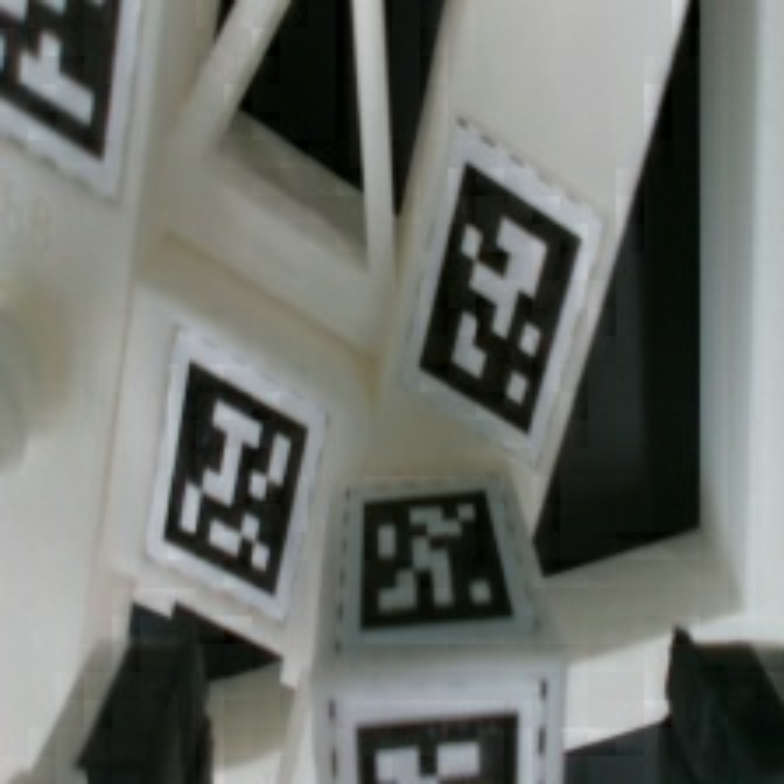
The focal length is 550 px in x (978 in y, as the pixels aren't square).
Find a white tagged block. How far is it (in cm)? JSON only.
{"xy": [439, 659], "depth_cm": 5.8}
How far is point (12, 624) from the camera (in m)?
0.098
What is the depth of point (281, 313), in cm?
9.3
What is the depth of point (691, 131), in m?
0.180
